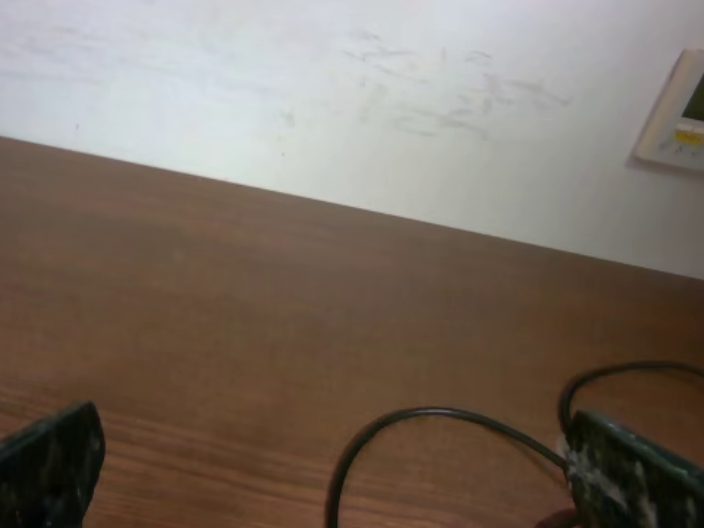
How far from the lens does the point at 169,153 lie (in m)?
0.604

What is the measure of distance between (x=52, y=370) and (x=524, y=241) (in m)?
0.554

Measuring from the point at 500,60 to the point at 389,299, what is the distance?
1.001 ft

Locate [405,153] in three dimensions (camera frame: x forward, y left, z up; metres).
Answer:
(0.593, -0.066, 0.137)

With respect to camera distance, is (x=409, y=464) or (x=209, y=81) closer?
(x=409, y=464)

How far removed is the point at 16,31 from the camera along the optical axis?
21.30 inches

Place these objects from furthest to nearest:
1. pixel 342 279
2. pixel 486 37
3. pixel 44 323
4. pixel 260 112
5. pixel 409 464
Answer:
1. pixel 260 112
2. pixel 486 37
3. pixel 342 279
4. pixel 44 323
5. pixel 409 464

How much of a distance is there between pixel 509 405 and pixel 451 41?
0.391m

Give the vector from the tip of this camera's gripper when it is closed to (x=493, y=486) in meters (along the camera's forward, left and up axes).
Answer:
(0.203, -0.091, -0.104)

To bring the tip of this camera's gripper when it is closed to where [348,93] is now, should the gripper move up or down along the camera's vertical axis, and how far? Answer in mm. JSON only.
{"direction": "up", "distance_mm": 236}

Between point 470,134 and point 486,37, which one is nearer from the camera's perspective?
point 486,37

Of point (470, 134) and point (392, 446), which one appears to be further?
point (470, 134)

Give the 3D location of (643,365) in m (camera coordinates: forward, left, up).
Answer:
(0.443, -0.268, -0.094)

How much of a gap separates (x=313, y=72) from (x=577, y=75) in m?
0.300

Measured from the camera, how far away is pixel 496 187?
1.994 feet

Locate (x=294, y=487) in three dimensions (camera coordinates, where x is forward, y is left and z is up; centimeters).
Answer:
(26.9, 3.3, -12.7)

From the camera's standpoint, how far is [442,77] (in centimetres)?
54.8

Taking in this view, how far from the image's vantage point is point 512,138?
22.76 inches

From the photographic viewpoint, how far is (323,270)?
480 mm

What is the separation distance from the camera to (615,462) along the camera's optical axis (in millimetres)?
81

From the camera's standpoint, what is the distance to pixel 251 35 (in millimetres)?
535

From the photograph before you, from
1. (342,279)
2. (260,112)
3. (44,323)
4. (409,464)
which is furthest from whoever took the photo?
(260,112)

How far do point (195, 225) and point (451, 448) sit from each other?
34.2 cm

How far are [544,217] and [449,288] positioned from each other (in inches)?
8.38

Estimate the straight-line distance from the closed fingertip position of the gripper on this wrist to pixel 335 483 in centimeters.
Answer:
20.2

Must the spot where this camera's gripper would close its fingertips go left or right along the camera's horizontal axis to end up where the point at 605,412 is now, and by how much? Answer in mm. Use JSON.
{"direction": "right", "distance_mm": 202}

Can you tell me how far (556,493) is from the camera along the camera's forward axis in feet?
0.990
